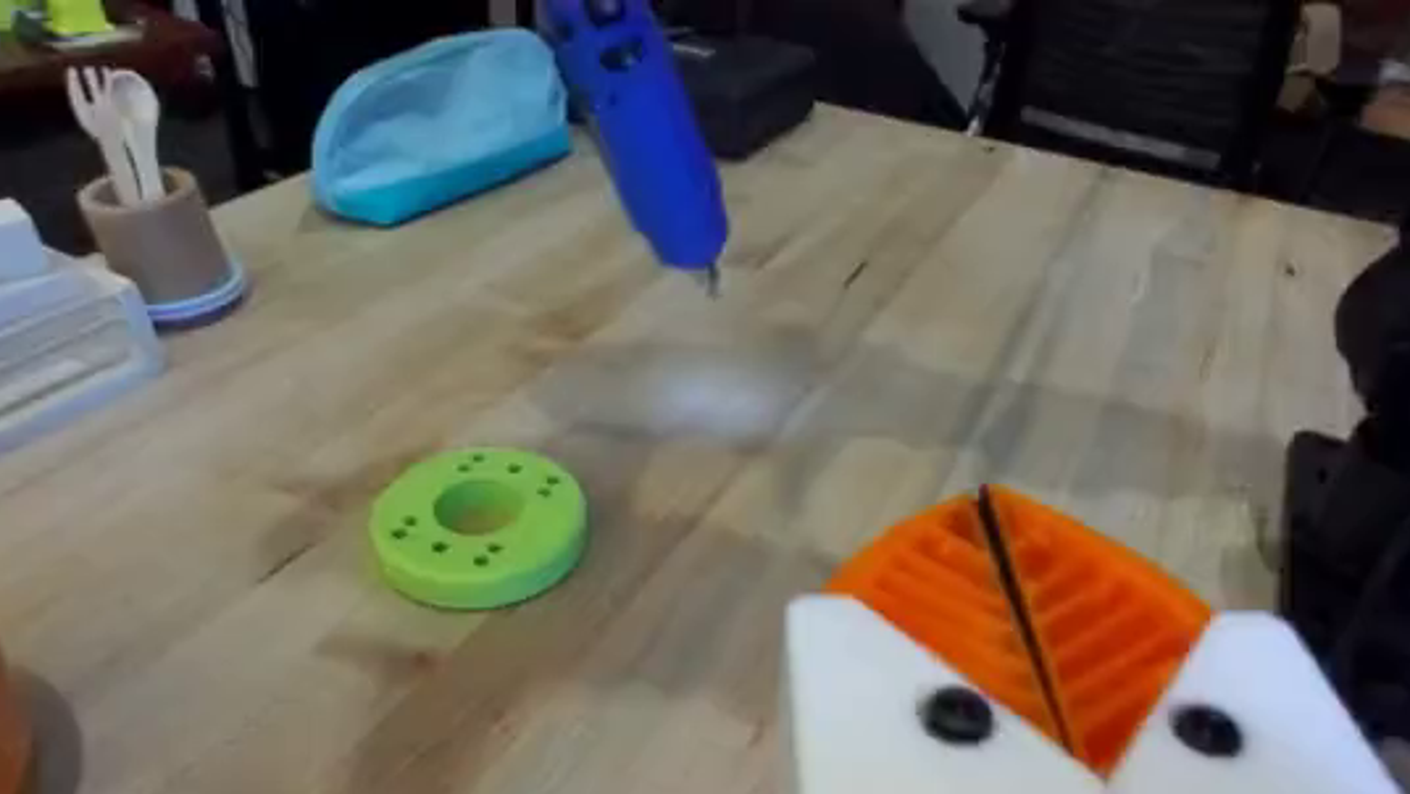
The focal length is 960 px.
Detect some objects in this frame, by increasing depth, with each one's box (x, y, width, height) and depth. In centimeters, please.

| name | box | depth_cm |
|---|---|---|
| green ring | [368, 447, 219, 163] | 41.7 |
| brown cup | [76, 168, 158, 137] | 51.8 |
| light blue pouch | [313, 29, 258, 197] | 67.1 |
| black case | [671, 34, 144, 126] | 77.5 |
| black office chair | [958, 0, 342, 187] | 156.3 |

